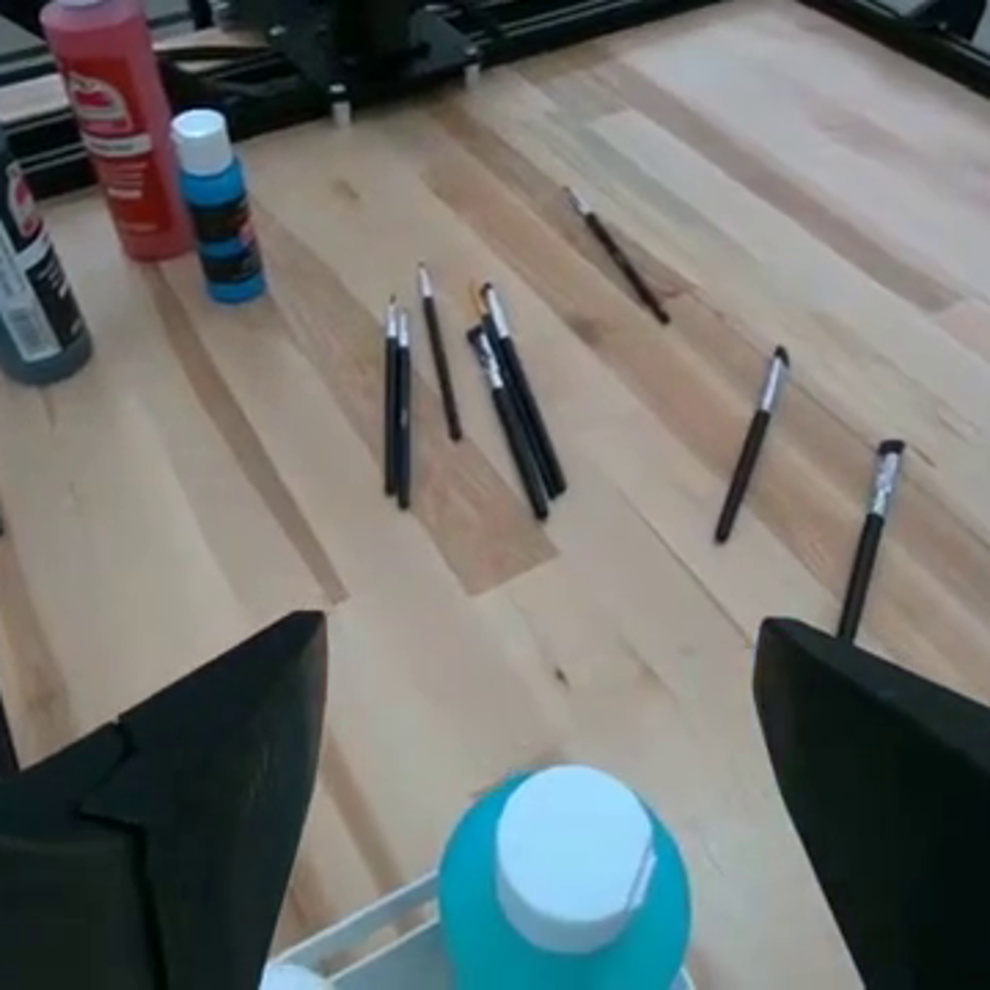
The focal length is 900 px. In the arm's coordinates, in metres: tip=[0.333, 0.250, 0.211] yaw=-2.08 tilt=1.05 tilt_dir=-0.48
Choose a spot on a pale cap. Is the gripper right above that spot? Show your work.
Pale cap: pixel (562, 873)
Spot straight below the gripper: (540, 824)
Error right in the picture ≈ 0.004 m
Error up in the picture ≈ -0.008 m
Picture right, in the arm's axes = (cos(yaw), sin(yaw)) = (cos(-2.08), sin(-2.08)) = (-0.487, -0.873)
Picture up, in the arm's axes = (-sin(yaw), cos(yaw)) = (0.873, -0.487)
Move = error right × picture right + error up × picture up = 0.004 × (-0.487, -0.873) + (-0.008) × (0.873, -0.487) = (-0.009, 0.000) m
New position = tip + move = (0.333, 0.250) + (-0.009, 0.000) = (0.324, 0.250) m
Distance to move = √((-0.009)² + 0.000²) = 0.009 m
Lined up (within 0.02 m)? 0.009 < 0.02, so yes
